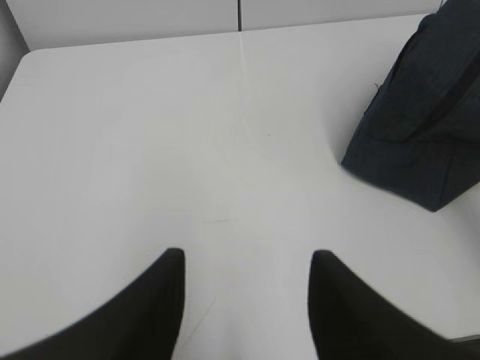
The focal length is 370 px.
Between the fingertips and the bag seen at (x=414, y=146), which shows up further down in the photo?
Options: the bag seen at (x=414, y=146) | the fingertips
the fingertips
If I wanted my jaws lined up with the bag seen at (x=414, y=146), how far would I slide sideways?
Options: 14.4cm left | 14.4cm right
14.4cm right
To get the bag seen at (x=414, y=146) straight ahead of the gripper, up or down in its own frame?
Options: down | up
down
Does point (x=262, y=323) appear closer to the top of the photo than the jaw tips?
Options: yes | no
no
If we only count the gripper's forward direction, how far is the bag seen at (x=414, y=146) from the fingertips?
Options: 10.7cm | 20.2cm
20.2cm
